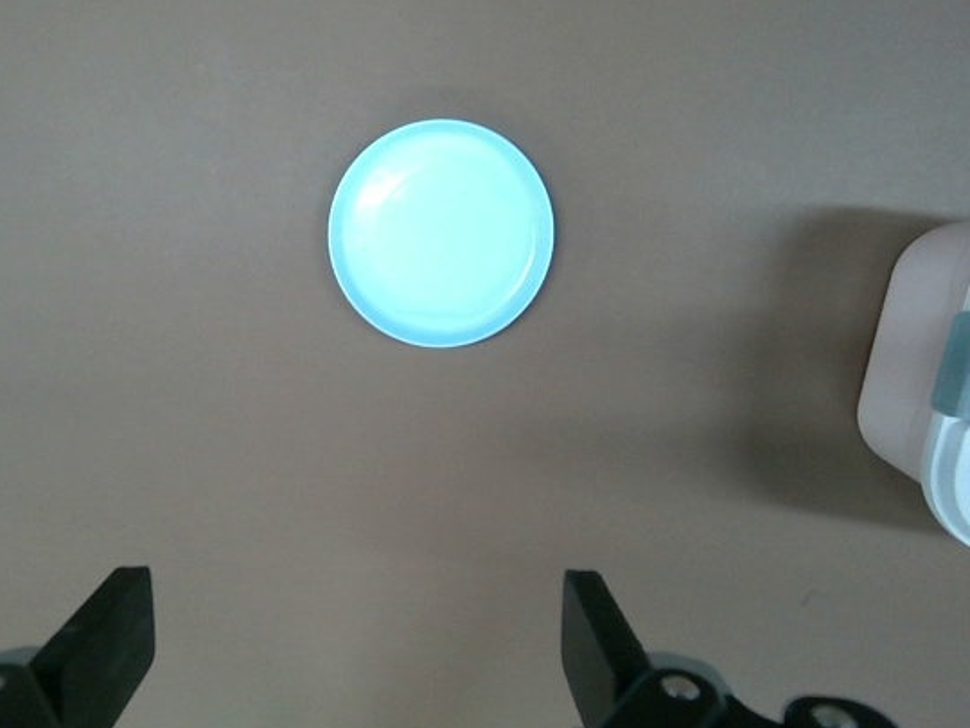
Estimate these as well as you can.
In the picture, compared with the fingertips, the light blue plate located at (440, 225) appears higher.
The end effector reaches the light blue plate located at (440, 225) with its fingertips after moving 1.7 inches right, 4.9 inches up and 16.9 inches forward.
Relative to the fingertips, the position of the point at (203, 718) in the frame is lower.
